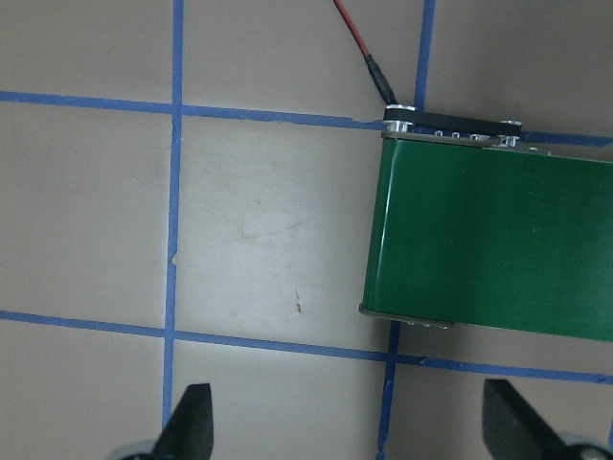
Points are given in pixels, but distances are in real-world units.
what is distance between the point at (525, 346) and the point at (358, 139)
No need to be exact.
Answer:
27 centimeters
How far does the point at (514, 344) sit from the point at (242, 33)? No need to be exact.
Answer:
Roughly 42 centimeters.
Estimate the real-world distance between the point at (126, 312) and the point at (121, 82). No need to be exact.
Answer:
Looks like 24 centimeters.
